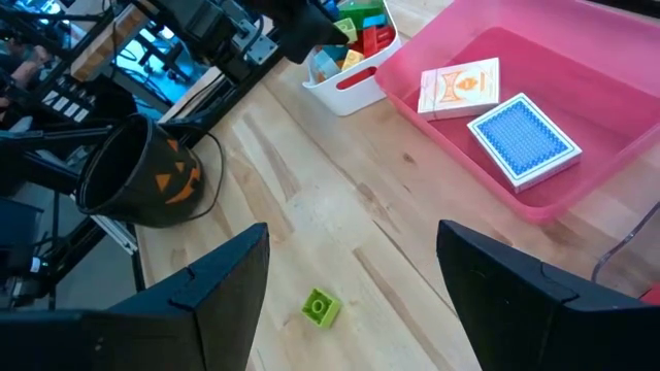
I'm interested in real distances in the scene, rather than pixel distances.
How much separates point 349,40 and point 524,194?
1.018 feet

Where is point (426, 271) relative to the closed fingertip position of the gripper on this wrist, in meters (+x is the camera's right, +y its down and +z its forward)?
(0.092, 0.074, 0.241)

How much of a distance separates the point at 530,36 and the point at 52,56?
74.78 inches

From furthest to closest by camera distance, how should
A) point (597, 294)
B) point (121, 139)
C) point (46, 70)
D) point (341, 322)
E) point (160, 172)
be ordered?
point (46, 70)
point (121, 139)
point (160, 172)
point (341, 322)
point (597, 294)

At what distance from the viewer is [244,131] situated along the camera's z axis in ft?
2.00

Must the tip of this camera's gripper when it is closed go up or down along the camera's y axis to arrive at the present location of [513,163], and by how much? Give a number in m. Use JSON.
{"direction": "up", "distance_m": 0.038}

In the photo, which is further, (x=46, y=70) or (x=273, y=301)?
(x=46, y=70)

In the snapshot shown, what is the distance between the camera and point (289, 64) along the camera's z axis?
0.63 metres

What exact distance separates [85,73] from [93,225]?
0.99 meters

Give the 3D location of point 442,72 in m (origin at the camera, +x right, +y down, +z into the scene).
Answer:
(0.144, -0.139, 0.422)

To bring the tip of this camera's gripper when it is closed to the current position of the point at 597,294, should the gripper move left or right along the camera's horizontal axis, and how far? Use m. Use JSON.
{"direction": "right", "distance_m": 0.039}

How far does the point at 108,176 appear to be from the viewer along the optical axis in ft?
1.91

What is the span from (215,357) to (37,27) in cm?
201.8

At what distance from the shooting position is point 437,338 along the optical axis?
318mm

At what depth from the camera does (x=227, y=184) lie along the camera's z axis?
0.57m

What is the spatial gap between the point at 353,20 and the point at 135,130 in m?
0.41

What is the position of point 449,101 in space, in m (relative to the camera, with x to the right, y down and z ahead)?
(0.144, -0.097, 0.399)

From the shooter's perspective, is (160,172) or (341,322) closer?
(341,322)

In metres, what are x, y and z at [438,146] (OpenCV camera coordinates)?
(0.133, -0.043, 0.406)

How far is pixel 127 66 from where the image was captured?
8.322 feet

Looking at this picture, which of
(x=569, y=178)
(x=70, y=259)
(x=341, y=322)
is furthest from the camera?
(x=70, y=259)

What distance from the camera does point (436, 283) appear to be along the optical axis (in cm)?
34.0

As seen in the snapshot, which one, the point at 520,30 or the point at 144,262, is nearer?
the point at 520,30

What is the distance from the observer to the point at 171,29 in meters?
0.55

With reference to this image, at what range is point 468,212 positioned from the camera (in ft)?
1.16

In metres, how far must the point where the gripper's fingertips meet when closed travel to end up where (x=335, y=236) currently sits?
0.32

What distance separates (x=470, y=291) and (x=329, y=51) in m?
0.47
